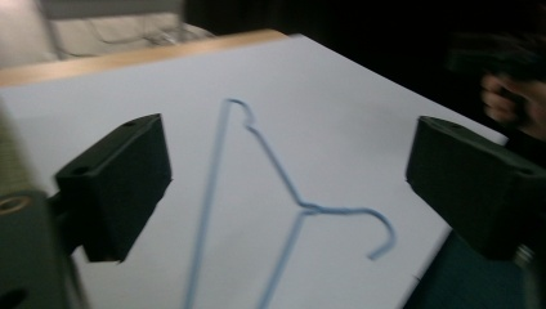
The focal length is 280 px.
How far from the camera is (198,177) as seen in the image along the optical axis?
12.23 inches

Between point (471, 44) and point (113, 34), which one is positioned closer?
point (471, 44)

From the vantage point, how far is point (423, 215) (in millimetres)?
328

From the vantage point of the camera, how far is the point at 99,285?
0.210m

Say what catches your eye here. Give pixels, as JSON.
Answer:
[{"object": "hanger", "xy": [309, 207]}]

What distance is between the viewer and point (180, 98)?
0.418 m

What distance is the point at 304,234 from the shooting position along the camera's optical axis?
28.0 cm

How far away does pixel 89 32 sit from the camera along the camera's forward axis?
1981 mm

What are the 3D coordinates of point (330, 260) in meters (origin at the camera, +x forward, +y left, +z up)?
(0.263, -0.054, -0.100)

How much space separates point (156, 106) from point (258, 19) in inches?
60.76

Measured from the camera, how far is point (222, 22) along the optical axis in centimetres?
192.2

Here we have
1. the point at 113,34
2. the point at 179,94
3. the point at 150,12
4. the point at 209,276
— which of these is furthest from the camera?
the point at 113,34

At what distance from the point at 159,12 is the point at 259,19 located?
0.659 meters

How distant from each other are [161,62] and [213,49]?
152 mm

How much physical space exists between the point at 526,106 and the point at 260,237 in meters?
0.347

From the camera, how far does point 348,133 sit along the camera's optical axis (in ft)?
1.408

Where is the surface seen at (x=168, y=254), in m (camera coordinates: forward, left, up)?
(0.238, 0.090, -0.085)

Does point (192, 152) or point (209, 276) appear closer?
point (209, 276)
